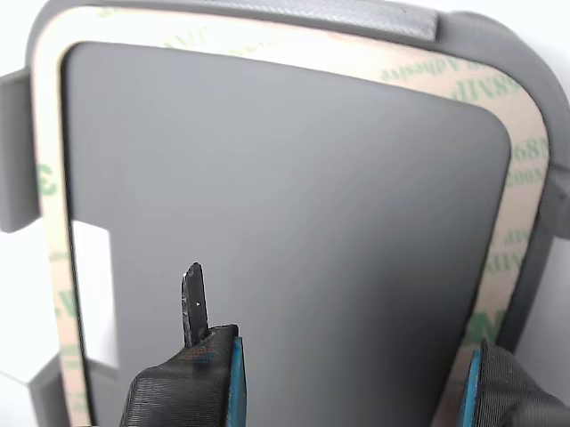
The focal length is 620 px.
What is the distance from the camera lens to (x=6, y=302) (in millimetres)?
262

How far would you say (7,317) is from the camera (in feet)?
0.870

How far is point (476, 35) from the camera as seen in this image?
14.8cm
